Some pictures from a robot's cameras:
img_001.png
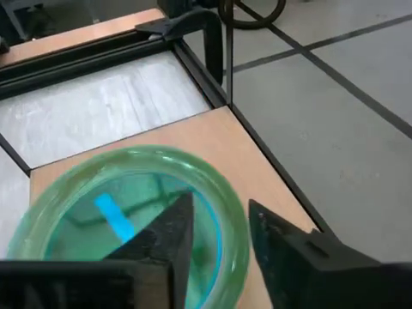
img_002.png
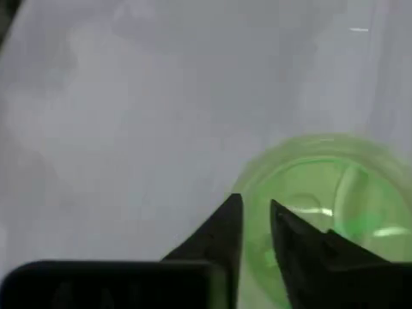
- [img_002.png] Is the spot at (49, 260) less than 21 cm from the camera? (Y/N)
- N.
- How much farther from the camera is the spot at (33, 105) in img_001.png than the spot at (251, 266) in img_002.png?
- 14.7 cm.
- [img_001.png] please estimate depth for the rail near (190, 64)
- 38.4 cm.
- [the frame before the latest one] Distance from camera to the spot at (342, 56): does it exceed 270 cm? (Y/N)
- N.
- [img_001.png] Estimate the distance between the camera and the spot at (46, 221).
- 18.3 cm.
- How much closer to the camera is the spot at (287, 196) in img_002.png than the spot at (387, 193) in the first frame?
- 94.6 cm.
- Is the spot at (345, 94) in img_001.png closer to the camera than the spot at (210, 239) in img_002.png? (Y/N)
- N.
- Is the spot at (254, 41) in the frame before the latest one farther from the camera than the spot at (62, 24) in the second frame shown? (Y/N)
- Y.
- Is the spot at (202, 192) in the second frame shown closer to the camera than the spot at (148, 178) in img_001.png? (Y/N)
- N.
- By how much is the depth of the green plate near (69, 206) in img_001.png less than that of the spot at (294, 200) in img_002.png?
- 3.0 cm.
